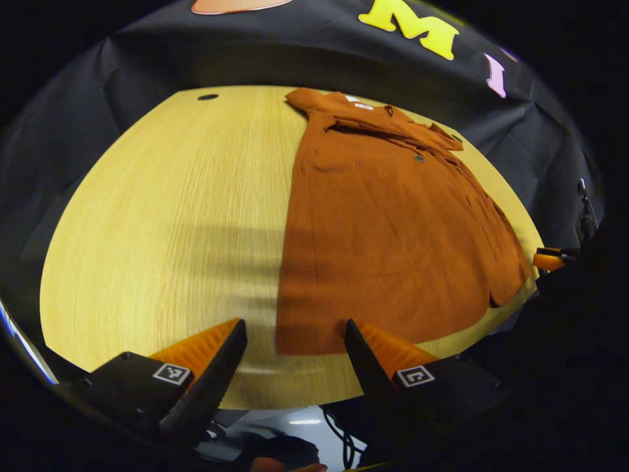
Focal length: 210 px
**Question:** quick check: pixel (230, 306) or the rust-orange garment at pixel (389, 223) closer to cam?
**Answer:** pixel (230, 306)

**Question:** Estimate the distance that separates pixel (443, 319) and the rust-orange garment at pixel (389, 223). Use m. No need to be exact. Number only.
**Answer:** 0.14

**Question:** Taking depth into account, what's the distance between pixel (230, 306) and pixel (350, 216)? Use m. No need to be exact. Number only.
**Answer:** 0.16

